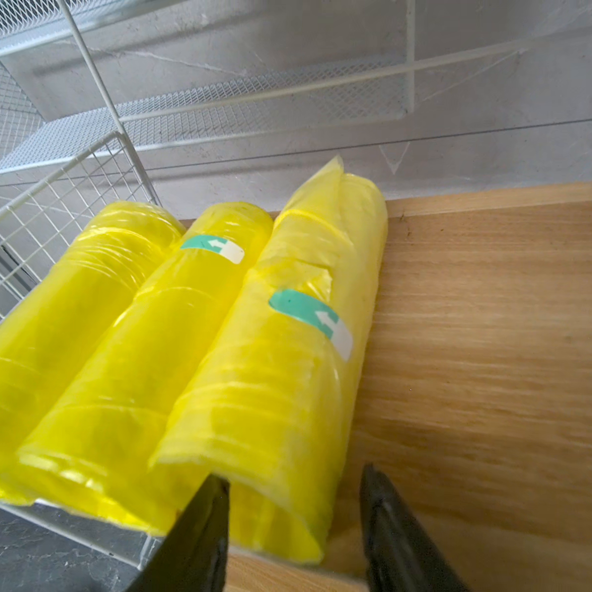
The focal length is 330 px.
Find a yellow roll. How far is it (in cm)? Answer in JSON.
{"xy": [280, 333], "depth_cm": 9.1}
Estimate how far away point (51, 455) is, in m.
0.085
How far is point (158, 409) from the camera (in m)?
0.099
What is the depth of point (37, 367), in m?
0.119
